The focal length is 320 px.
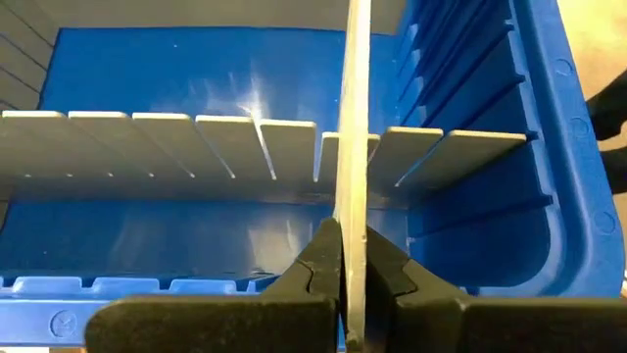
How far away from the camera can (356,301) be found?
65mm

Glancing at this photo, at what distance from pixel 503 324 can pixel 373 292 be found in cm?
3.7

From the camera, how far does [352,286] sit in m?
0.065

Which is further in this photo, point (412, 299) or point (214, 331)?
point (412, 299)

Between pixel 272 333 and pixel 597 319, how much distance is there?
3.6 centimetres

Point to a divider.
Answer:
(353, 148)

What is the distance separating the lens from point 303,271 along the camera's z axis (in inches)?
2.67

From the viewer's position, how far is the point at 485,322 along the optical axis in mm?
35

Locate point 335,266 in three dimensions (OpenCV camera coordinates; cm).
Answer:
(0.4, 1.9, 7.0)

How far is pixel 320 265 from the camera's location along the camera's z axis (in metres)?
0.070

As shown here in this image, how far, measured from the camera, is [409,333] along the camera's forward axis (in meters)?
0.053

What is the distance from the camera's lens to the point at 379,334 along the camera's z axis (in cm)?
6.8

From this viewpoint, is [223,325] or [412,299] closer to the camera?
[223,325]

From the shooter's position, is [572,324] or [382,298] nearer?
[572,324]

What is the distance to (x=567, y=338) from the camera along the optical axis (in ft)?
0.119

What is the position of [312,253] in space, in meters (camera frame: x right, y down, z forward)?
(-0.001, 0.018, 0.076)
